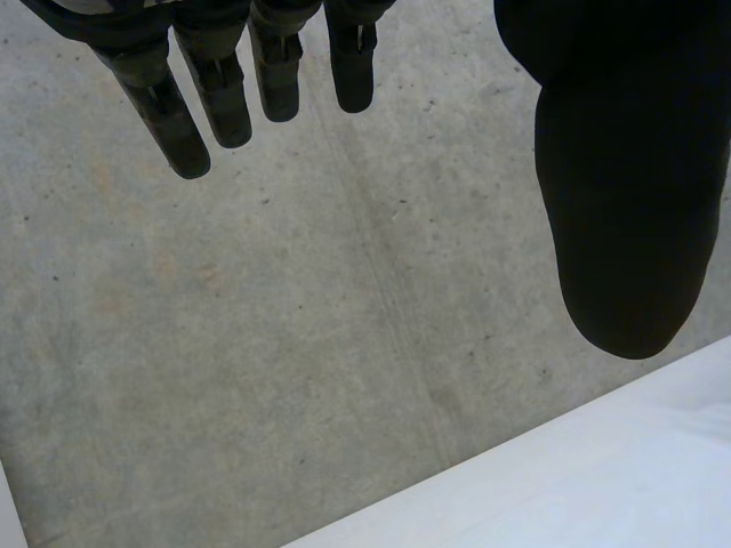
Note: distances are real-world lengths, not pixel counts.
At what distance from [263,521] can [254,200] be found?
1.556 feet

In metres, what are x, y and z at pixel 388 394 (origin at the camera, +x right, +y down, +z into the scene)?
(0.035, 0.182, 0.700)

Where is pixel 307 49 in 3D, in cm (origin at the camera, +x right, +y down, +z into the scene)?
(-9.7, -37.7, 73.6)

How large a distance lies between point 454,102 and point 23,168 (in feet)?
2.201

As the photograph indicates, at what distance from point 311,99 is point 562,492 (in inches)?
25.97

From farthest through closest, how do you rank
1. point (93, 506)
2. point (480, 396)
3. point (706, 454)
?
1. point (480, 396)
2. point (93, 506)
3. point (706, 454)

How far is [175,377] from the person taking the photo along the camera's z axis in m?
0.641

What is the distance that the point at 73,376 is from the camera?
615 millimetres

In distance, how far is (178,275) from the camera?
0.655 m

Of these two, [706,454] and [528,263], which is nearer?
[706,454]

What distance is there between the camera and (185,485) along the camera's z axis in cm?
62.9

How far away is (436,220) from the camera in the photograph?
0.746 meters

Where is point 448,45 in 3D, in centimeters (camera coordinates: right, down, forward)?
(14.4, -41.0, 78.4)

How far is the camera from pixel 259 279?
0.678 meters

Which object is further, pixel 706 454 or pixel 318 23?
pixel 318 23

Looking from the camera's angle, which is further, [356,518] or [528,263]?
[528,263]

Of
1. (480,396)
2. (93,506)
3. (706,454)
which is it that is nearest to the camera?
(706,454)

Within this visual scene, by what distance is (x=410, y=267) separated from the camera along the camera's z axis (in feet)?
2.388

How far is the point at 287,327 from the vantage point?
26.72 inches

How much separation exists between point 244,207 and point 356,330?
25.6 centimetres

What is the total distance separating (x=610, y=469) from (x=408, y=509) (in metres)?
0.265

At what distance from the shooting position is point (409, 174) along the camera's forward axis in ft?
2.442

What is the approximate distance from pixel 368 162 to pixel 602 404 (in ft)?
1.813
